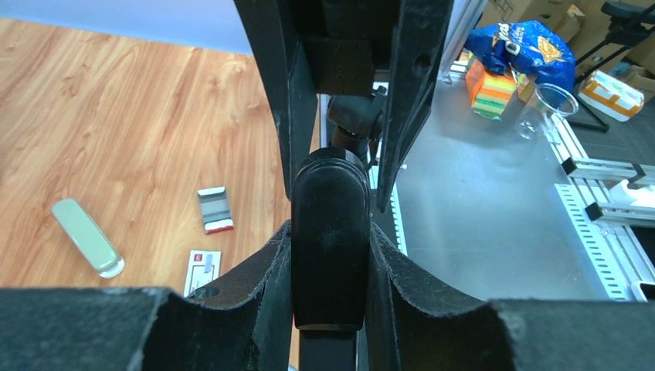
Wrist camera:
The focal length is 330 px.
**Question:** Say the depth of the point at (x=62, y=18).
a) 34.7 centimeters b) 67.1 centimeters c) 9.3 centimeters d) 18.0 centimeters
**Answer:** b

**Question:** Say the depth of the point at (x=270, y=16).
a) 7.5 centimeters b) 14.9 centimeters
**Answer:** b

**Question:** Say the depth of the point at (x=616, y=83).
a) 501.8 centimeters b) 246.0 centimeters
**Answer:** b

**Question:** Say the depth of the point at (x=293, y=93).
a) 28.9 centimeters b) 17.0 centimeters
**Answer:** b

**Question:** Say the depth of the point at (x=343, y=222).
a) 11.2 centimeters b) 7.2 centimeters
**Answer:** a

